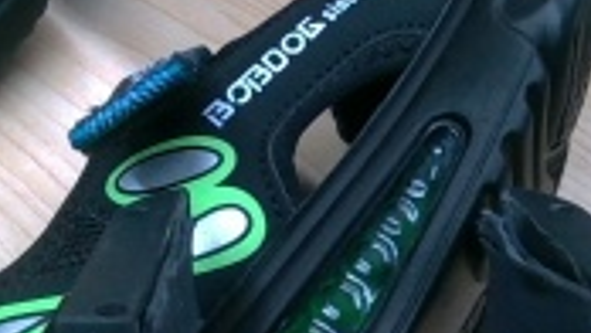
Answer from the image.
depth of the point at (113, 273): 7.7 cm
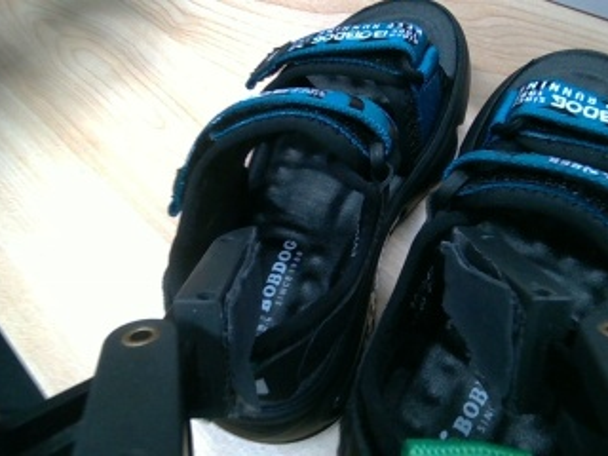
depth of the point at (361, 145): 10.3 cm
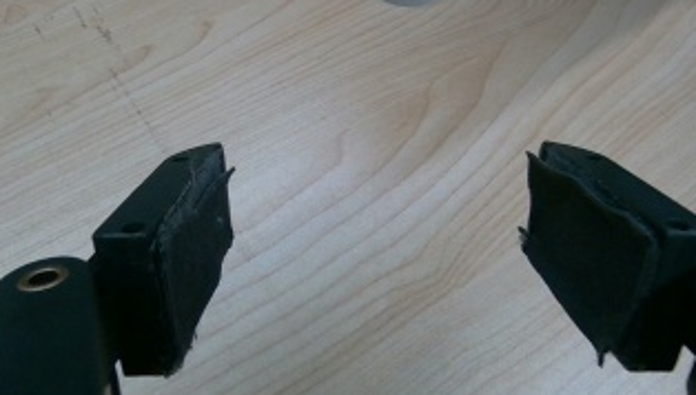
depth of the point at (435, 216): 20.3 cm
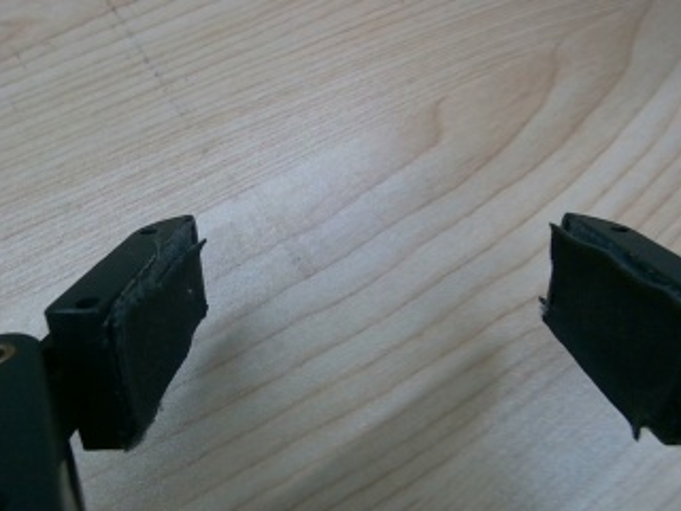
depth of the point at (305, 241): 12.3 cm
